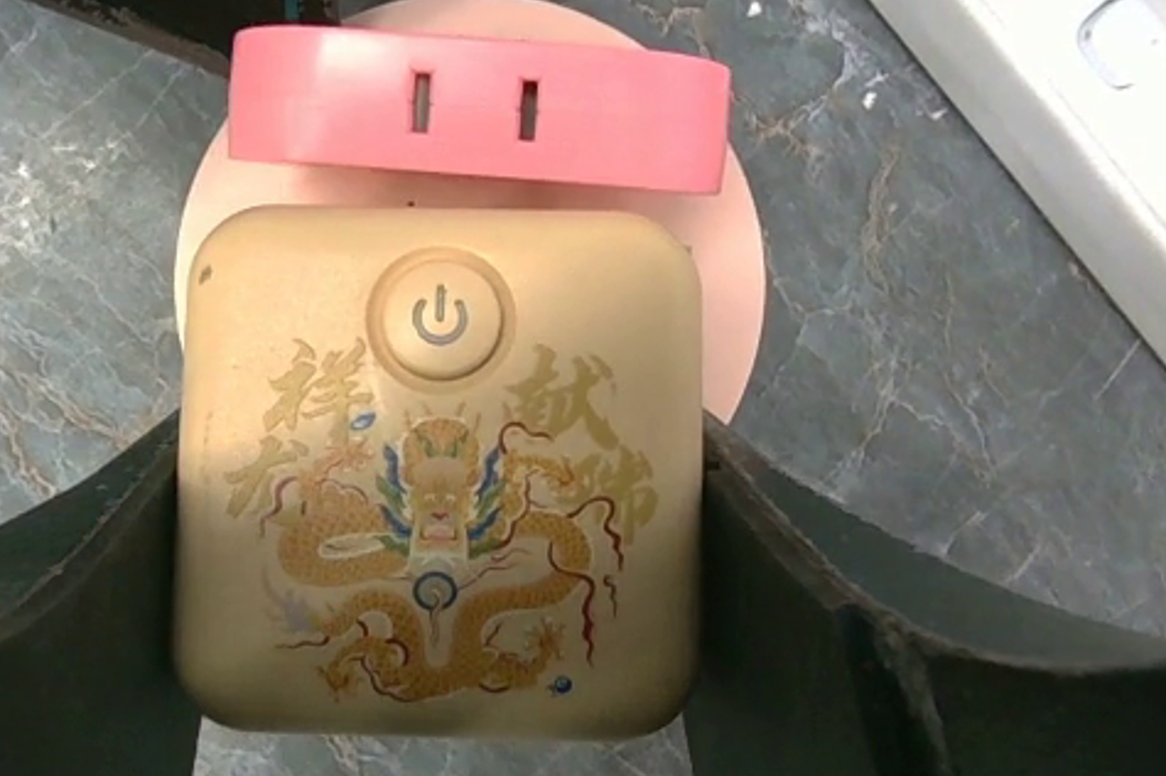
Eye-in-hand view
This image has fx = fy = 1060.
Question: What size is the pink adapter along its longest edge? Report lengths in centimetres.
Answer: 5.9cm

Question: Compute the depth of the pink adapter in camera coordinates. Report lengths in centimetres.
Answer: 12.2cm

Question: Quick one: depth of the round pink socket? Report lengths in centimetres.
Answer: 19.0cm

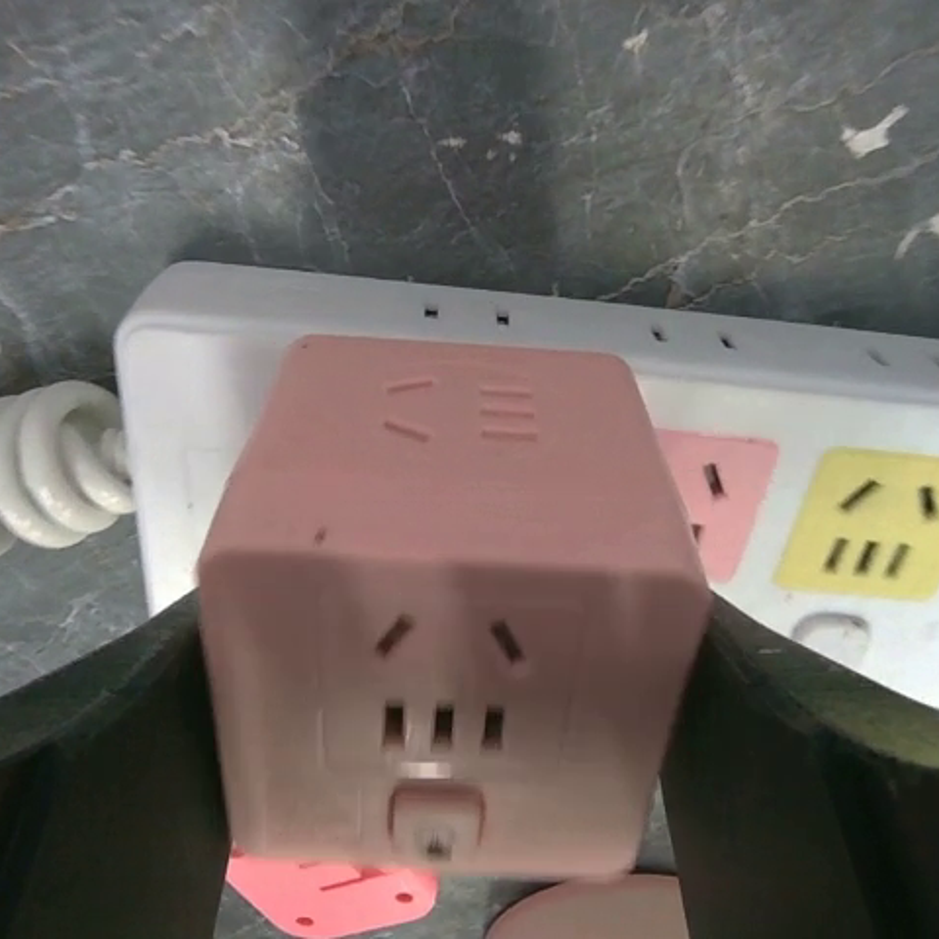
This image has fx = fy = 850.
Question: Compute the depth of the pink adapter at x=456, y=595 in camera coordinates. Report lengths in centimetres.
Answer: 9.3cm

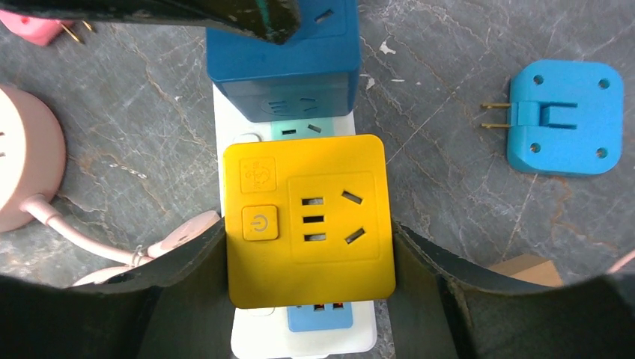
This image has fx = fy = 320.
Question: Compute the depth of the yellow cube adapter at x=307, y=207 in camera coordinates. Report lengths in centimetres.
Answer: 11.5cm

